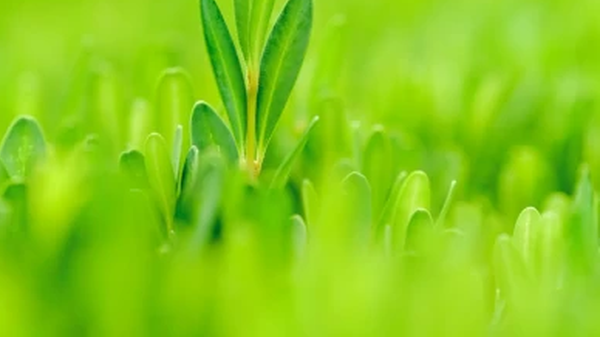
Input: How wide does the hand have to open to take the plant stem seen at (252, 122)? (in centimeters)
Output: 0.1 centimeters
Input: The plant stem seen at (252, 122): how long? (in centimeters)
Output: 1.5 centimeters
Input: At what distance from the camera does the plant stem seen at (252, 122) appear?
[A] 11.4 centimeters
[B] 24.0 centimeters
Output: [B]
